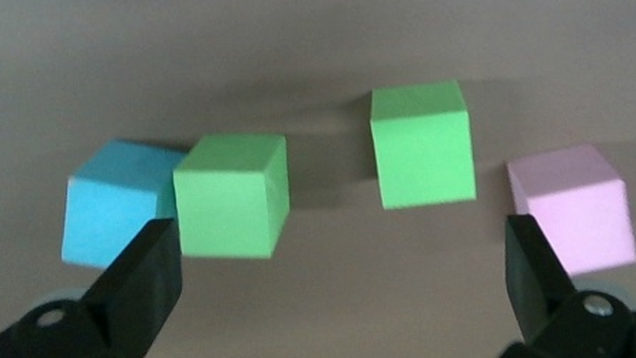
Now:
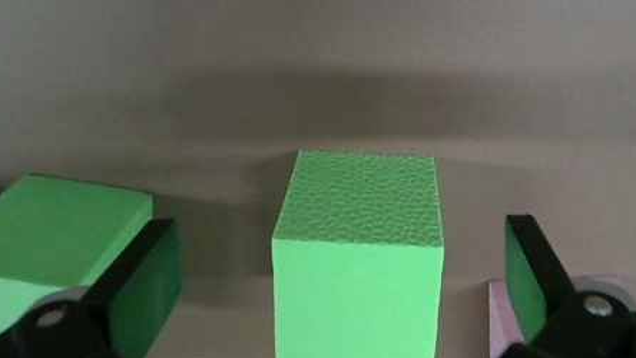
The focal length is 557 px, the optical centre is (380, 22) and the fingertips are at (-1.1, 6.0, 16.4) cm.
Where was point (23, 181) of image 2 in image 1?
[206, 137]
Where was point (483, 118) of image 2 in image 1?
[485, 51]
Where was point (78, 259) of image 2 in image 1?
[260, 159]
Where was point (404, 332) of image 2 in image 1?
[453, 171]
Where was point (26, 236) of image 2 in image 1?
[224, 156]
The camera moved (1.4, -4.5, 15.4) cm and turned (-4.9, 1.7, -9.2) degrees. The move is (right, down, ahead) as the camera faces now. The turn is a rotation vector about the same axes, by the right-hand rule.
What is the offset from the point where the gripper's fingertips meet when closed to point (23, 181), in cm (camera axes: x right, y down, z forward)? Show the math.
Same point in image 1: (206, 137)
Lens distortion: small
Without the rotation = (206, 137) rotated by (4.9, -1.7, 9.2) degrees = (178, 59)
Disparity in x = 178 − 23 = 155 px
Pixels from centre = 178 − 380 = -202 px
Depth = (focal length × move right − pixels from centre × move ahead) / disparity = (557 × 1.4 − (-202) × 15.4) / 155 = (779.8 − (-3110.8)) / 155 = 3890.6 / 155 = 25.1 cm
Right of the camera ≈ -16.3 cm
Down from the camera ≈ 7.3 cm
From the fingertips = (right, down, depth) − fingertips = (-16.3, 7.3, 25.1) − (-1.1, 6.0, 16.4) = (-15.2, 1.3, 8.7) cm
Is that point where the fingertips would close? no
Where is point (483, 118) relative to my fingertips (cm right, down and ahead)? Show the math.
Same point in image 1: (485, 51)
Lens distortion: small
Without the rotation = (485, 51) rotated by (4.9, -1.7, 9.2) degrees = (466, 18)
Disparity in y = 18 − 118 = -100 px
Pixels from centre = 18 − 22 = -4 px
Depth = (focal length × move down − pixels from centre × move ahead) / disparity = (557 × (-4.5) − (-4) × 15.4) / (-100) = (-2506.5 − (-61.6)) / (-100) = -2444.9 / (-100) = 24.4 cm
Right of the camera = (x − centre x) × depth / focal length = (483 − 380) × 24.4 / 557 = 4.5 cm
Down from the camera = (y − centre y) × depth / focal length = (118 − 22) × 24.4 / 557 = 4.2 cm
From the fingertips = (right, down, depth) − fingertips = (4.5, 4.2, 24.4) − (-1.1, 6.0, 16.4) = (5.6, -1.8, 8.0) cm
Is that point where the fingertips would close? no
